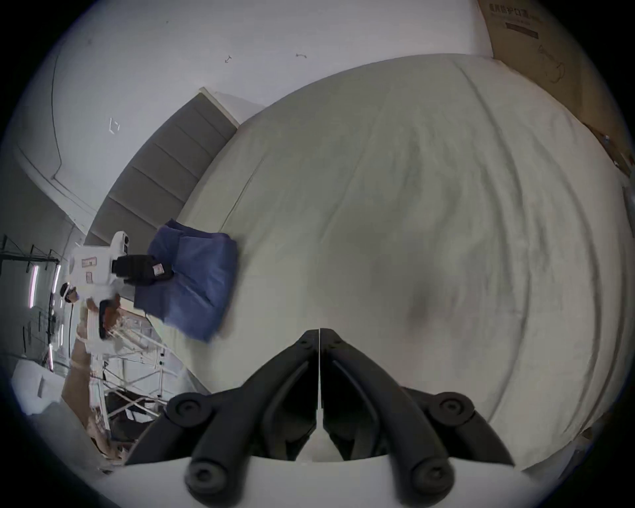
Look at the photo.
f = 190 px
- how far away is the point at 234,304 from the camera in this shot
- 24.2 centimeters
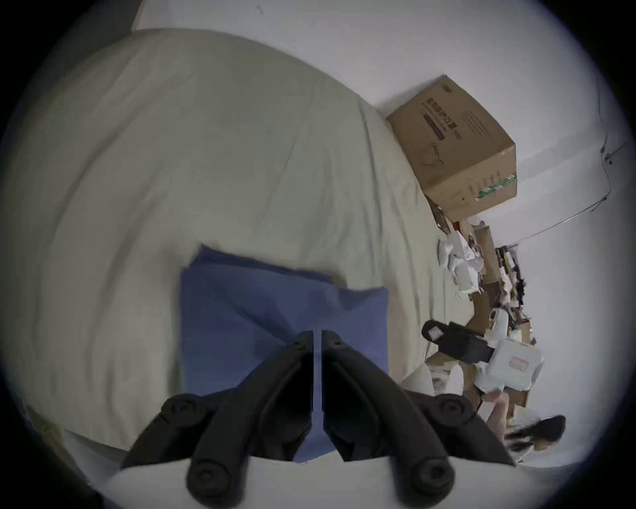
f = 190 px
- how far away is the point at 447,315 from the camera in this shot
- 48.7 centimeters
